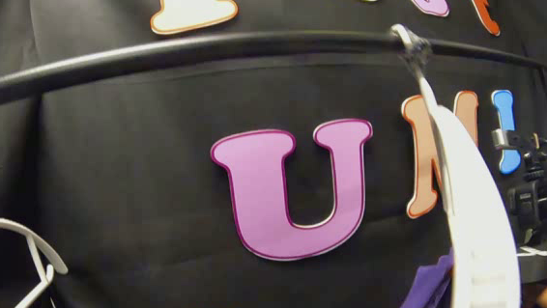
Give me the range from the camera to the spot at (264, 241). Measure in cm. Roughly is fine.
54 cm

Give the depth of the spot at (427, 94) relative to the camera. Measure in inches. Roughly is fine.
9 in

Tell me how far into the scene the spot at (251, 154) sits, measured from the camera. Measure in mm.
540 mm

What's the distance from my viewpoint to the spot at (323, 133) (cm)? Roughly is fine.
58 cm

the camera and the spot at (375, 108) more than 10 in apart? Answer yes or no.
yes

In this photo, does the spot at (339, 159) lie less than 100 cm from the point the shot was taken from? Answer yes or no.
yes

